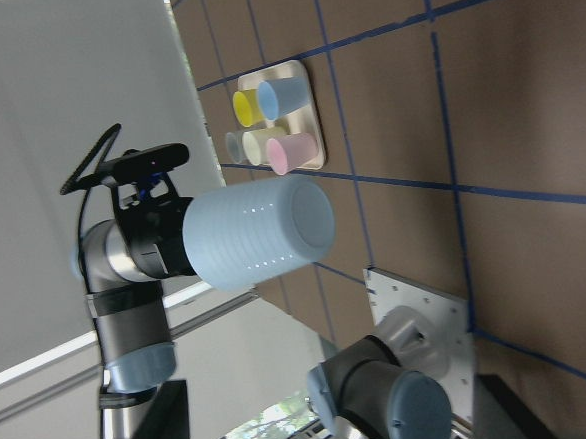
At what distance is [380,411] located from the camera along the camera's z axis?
0.622m

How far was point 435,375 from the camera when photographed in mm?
811

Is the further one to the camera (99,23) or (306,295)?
(99,23)

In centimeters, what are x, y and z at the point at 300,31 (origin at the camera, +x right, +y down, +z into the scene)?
(1.4, -34.5, 85.4)

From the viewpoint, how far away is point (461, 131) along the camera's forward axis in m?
0.628

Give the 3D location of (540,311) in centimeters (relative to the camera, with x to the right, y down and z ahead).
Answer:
(33.3, 12.4, 62.4)

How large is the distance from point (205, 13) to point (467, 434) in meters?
1.090

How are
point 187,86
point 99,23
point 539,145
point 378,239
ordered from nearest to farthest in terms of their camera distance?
point 539,145 → point 378,239 → point 99,23 → point 187,86

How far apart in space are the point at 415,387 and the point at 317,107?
20.98 inches

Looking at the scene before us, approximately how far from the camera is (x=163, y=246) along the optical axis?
1.233 ft

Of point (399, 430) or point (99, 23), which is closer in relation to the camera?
point (399, 430)

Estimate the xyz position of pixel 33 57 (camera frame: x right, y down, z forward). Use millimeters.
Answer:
(-1107, -692, 1978)

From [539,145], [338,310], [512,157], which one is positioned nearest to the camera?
[539,145]

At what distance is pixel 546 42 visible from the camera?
1.604ft

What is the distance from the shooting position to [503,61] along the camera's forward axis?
1.768 feet

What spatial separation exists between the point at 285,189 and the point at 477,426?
7.99 inches

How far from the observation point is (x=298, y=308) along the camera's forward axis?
1.370 meters

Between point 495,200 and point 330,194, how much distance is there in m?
0.403

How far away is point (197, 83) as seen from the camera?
4.552 ft

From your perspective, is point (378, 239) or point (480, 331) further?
point (378, 239)

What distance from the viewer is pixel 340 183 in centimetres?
92.6

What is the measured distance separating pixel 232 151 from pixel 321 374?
0.610 metres

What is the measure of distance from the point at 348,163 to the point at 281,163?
0.140m
